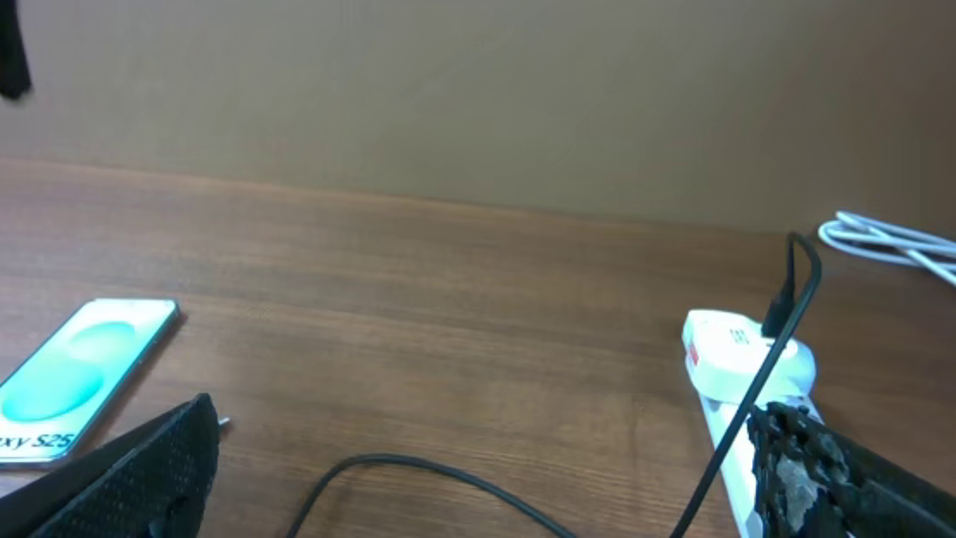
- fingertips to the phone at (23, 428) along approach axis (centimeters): 16
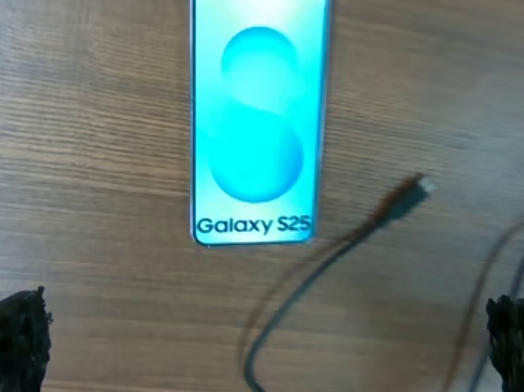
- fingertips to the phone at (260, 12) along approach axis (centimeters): 18
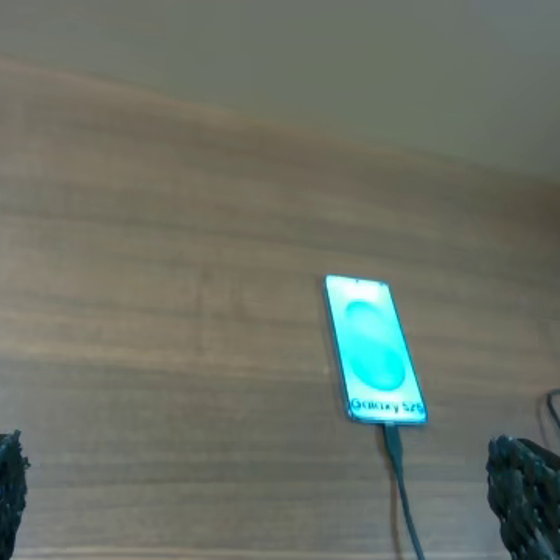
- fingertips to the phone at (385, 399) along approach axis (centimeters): 25
